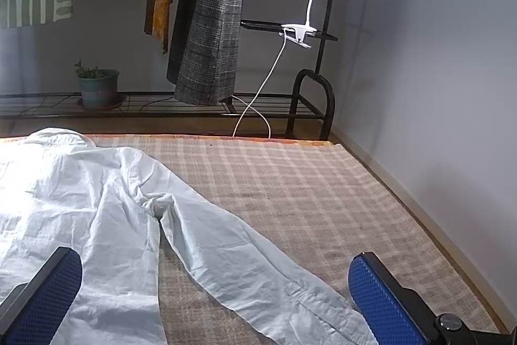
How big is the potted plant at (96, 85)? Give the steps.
Actual size ~ 14.8 cm
Edges: (96, 67), (96, 108)
Apparent size = 108 - 67 = 41 px
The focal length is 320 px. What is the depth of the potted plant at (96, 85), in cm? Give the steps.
Depth = focal length * actual size / apparent size = 320 * 14.8 / 41 = 115.5 cm
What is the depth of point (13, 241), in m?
0.39
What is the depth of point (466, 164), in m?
0.82
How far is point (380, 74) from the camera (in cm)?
129.4
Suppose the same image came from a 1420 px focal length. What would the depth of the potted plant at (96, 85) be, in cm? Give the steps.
Depth = focal length * actual size / apparent size = 1420 * 14.8 / 41 = 512.6 cm
